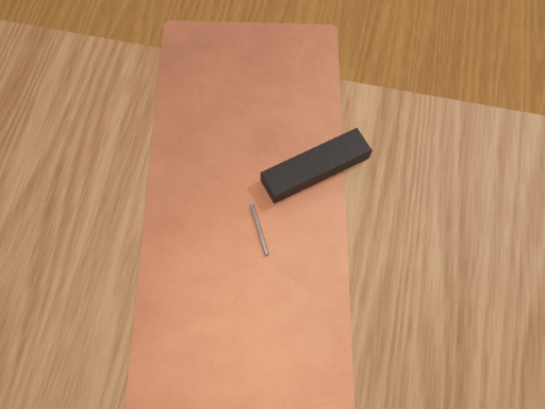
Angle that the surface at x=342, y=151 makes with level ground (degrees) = 0
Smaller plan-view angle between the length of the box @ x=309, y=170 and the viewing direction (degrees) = 58
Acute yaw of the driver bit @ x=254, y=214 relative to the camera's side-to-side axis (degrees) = 74
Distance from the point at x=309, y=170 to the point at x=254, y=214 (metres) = 0.07
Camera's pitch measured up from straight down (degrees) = 23
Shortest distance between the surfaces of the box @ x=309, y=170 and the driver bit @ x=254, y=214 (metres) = 0.02
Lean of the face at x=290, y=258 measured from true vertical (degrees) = 90
